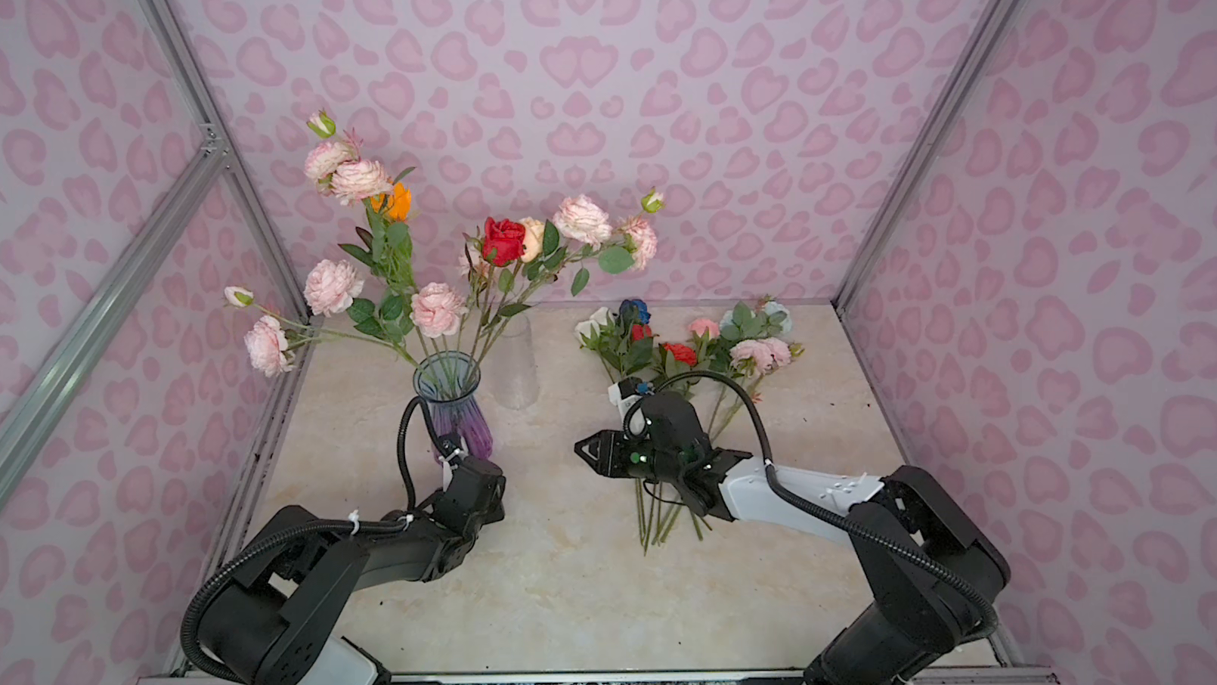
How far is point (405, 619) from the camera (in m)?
0.829
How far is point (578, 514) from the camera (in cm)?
93.0
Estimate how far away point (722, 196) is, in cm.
107.4
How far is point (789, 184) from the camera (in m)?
1.054
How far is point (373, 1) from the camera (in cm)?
82.4
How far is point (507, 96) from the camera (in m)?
0.938
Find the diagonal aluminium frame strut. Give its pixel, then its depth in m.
(205, 171), 0.885 m
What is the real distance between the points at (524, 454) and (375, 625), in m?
0.354
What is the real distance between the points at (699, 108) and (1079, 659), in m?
0.944
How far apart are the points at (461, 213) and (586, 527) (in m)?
0.627
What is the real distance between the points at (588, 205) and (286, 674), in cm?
57.2
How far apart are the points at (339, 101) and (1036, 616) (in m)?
1.305
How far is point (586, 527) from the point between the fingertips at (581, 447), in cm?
13.6
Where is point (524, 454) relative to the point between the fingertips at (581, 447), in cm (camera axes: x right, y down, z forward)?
-9.4, 3.0, 10.7
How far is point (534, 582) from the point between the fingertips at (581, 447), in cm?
21.6
